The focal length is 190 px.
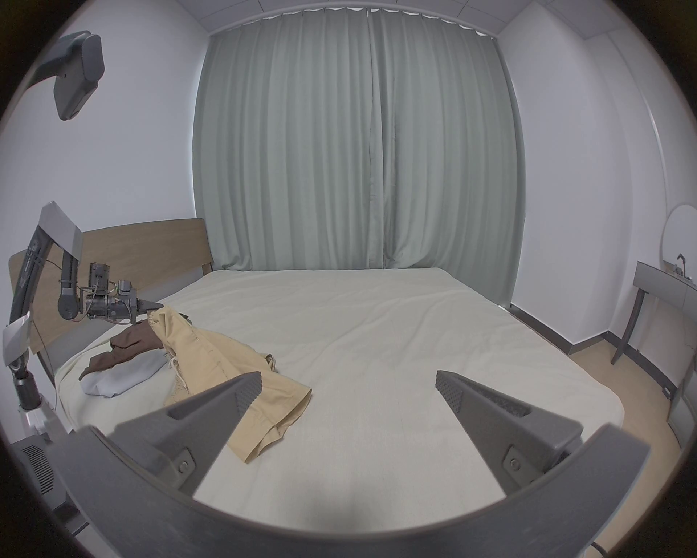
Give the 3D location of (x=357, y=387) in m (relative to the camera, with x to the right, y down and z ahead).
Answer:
(0.024, 0.255, 0.411)

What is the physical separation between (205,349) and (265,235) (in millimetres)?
1229

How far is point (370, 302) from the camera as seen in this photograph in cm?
87.9

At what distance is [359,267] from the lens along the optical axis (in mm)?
1522

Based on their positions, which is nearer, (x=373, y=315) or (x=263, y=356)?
(x=263, y=356)

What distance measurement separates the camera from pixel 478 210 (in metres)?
1.261

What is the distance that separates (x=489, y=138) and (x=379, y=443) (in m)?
1.970

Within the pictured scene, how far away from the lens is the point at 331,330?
650 mm

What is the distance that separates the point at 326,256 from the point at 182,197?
131.4cm

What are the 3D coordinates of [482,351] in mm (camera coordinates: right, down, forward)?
(420, 223, 489)

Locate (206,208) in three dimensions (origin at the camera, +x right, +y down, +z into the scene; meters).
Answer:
(-1.169, -0.585, 1.269)

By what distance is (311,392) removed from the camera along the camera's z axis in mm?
397

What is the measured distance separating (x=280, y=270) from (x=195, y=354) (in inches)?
46.79

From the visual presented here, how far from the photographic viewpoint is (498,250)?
1.334 metres

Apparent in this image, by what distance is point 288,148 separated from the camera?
4.004 ft

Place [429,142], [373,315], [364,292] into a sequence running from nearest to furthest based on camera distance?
[373,315]
[364,292]
[429,142]

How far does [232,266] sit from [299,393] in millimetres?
1479

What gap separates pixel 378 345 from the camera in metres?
0.563

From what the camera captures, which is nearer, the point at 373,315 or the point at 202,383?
the point at 202,383

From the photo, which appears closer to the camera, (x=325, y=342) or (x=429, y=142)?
(x=325, y=342)

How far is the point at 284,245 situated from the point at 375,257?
0.733 meters

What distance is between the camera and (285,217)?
4.553 feet

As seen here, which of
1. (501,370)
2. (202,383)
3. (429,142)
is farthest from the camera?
(429,142)
